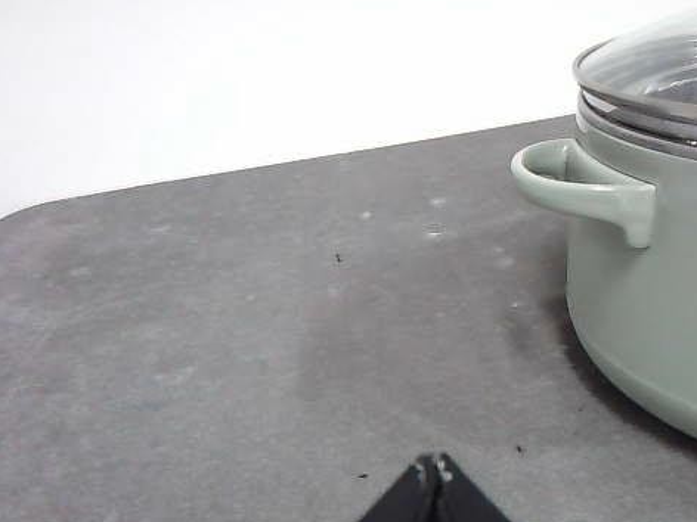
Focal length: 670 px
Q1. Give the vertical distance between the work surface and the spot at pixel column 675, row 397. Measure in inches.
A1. 1.4

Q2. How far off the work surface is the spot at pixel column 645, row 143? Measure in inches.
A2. 5.3

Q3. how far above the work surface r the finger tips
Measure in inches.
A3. 4.7

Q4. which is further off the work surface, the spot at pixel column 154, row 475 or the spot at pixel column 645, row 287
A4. spot at pixel column 645, row 287

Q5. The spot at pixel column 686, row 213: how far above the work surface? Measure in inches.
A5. 4.5

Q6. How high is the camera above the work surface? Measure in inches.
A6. 8.3

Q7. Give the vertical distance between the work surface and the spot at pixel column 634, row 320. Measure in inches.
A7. 2.5

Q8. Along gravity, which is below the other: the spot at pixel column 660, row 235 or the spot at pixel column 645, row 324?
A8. spot at pixel column 645, row 324

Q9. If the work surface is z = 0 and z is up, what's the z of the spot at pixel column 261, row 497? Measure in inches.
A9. 0.0

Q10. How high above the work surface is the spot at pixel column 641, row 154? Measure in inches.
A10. 5.1

